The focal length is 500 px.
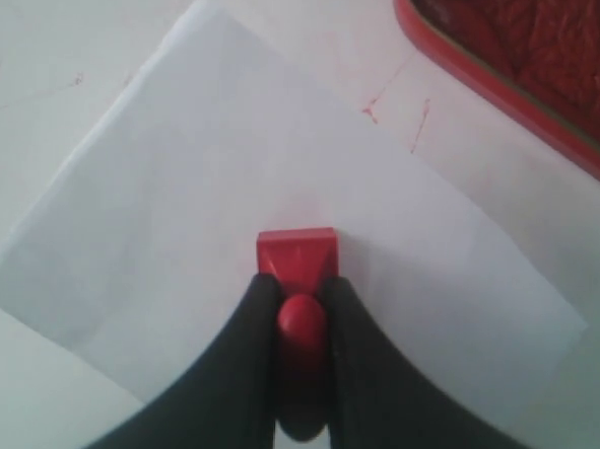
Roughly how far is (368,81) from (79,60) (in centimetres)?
10.8

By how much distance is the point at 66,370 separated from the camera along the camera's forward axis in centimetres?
18.2

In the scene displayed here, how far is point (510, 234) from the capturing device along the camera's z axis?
17.5 centimetres

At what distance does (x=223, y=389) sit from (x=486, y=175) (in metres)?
0.13

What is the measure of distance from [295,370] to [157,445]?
36 mm

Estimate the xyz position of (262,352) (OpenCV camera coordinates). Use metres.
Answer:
(-0.007, 0.023, 0.091)

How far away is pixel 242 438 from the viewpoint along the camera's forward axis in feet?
0.22

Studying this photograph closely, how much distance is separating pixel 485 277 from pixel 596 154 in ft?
0.18

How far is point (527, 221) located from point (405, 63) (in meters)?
0.07

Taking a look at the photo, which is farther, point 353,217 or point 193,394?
point 353,217

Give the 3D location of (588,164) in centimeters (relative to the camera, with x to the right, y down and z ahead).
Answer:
(9.8, -2.0, 17.1)

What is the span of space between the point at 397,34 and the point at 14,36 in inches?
5.65

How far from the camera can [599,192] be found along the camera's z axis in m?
0.17

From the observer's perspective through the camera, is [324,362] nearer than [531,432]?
Yes

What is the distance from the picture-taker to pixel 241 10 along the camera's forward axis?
183 mm

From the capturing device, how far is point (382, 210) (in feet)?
0.58

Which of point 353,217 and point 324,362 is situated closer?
point 324,362

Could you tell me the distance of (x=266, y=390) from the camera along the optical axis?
79 millimetres

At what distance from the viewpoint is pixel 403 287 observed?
0.572 ft

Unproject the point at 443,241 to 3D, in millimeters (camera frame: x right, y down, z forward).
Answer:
(50, 6, 175)

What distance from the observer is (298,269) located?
0.12 m
